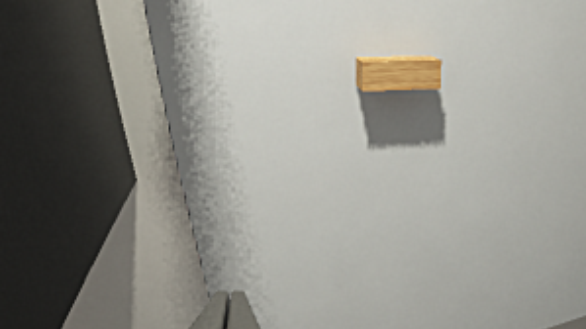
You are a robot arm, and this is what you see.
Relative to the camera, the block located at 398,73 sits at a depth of 0.395 meters.
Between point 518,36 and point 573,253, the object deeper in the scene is point 573,253.
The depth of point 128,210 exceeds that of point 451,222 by 0.854 meters.
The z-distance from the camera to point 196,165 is 0.436 meters.
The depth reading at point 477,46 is 0.419 meters.
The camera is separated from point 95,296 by 1.438 meters.
